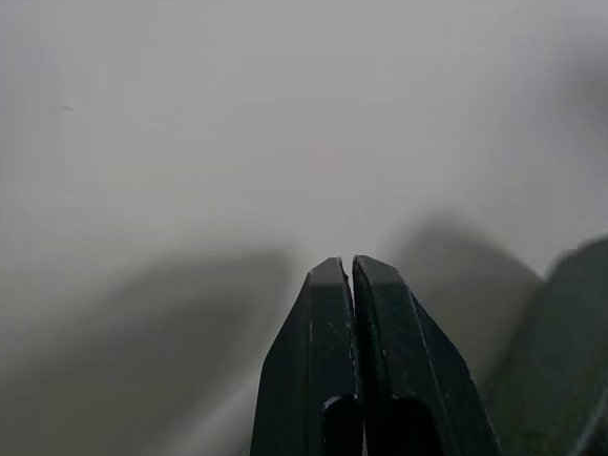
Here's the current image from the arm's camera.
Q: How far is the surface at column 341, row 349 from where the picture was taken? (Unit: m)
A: 0.065 metres
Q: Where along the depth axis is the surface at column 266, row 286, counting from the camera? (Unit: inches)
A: 4.3 inches
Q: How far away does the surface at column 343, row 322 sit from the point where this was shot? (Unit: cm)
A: 7.0 centimetres
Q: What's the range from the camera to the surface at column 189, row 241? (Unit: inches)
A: 4.2 inches
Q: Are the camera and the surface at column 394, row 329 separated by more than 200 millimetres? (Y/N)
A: N
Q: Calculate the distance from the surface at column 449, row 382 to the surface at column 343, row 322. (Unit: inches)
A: 0.7 inches
